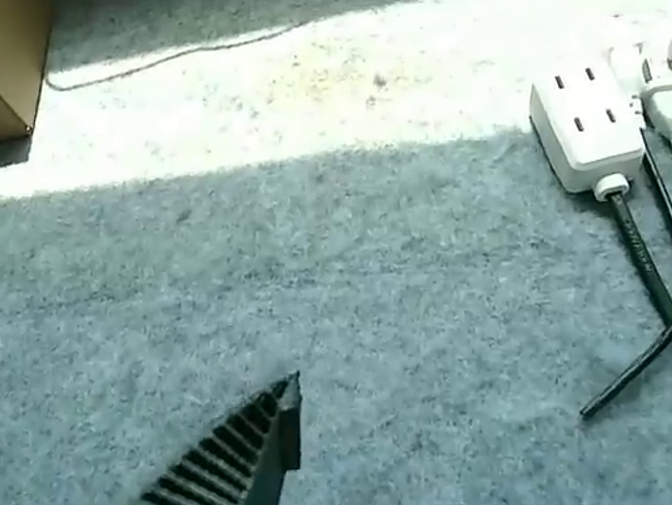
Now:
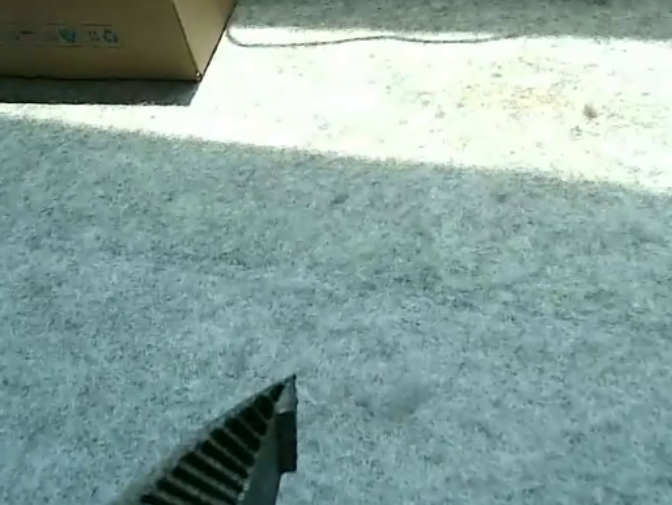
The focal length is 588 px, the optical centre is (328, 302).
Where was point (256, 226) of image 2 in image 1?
[116, 260]
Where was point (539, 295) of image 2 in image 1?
[366, 256]
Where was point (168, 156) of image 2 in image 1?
[20, 215]
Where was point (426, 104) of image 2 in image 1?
[240, 107]
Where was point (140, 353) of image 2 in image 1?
[40, 404]
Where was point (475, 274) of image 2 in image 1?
[310, 252]
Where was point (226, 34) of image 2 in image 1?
[46, 82]
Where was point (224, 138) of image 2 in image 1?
[68, 184]
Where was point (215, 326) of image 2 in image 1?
[101, 361]
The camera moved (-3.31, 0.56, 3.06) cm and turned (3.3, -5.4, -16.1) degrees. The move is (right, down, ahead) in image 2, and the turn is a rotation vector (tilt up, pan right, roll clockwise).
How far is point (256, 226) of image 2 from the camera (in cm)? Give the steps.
Same point in image 1: (116, 260)
Lens distortion: small
Without the rotation = (116, 260) rotated by (-3.3, 5.4, 16.1) degrees = (191, 247)
Shift in x = 191 − 256 = -65 px
Pixels from centre = 191 − 328 = -137 px
Depth = (focal length × move right − pixels from centre × move ahead) / shift = (588 × (-3.31) − (-137) × 3.06) / (-65) = (-1946.28 − (-419.22)) / (-65) = -1527.06 / (-65) = 23.5 cm
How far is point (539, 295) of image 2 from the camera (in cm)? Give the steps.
Same point in image 1: (366, 256)
Lens distortion: small
Without the rotation = (366, 256) rotated by (-3.3, 5.4, 16.1) degrees = (428, 309)
Shift in x = 428 − 539 = -111 px
Pixels from centre = 428 − 328 = 100 px
Depth = (focal length × move right − pixels from centre × move ahead) / shift = (588 × (-3.31) − 100 × 3.06) / (-111) = (-1946.28 − 306) / (-111) = -2252.28 / (-111) = 20.3 cm
